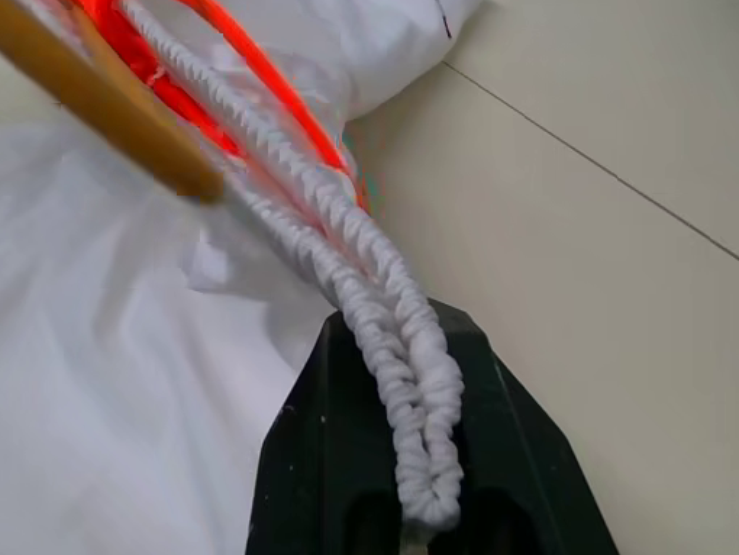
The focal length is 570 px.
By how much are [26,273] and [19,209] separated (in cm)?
4.4

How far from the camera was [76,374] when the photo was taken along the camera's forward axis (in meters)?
0.221

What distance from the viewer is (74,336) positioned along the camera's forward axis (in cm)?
22.8

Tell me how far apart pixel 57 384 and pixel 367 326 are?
0.651ft

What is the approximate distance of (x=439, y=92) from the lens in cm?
30.0

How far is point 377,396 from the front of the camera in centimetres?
6.3

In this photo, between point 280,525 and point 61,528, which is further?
point 61,528

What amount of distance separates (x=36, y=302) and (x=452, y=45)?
250 millimetres

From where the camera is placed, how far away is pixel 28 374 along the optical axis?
0.727 ft

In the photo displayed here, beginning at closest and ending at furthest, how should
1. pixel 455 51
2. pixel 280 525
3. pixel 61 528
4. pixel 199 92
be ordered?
pixel 280 525 < pixel 199 92 < pixel 61 528 < pixel 455 51

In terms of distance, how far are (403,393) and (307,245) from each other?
24mm

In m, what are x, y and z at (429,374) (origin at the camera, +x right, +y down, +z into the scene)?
(0.007, 0.011, 0.064)

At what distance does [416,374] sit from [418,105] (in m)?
0.252

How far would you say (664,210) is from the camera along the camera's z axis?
0.253 meters

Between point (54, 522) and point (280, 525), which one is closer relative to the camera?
point (280, 525)

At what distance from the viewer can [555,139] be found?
10.84 inches

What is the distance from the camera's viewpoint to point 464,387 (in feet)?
0.210

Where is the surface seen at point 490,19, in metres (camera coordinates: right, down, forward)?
(0.071, -0.150, 0.334)

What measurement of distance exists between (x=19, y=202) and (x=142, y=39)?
0.723 ft

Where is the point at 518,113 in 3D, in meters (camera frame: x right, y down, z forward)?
(0.073, -0.081, 0.286)

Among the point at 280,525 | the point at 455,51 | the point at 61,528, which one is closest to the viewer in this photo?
the point at 280,525

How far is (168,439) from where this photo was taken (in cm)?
20.4

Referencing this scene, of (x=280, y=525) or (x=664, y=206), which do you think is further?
(x=664, y=206)
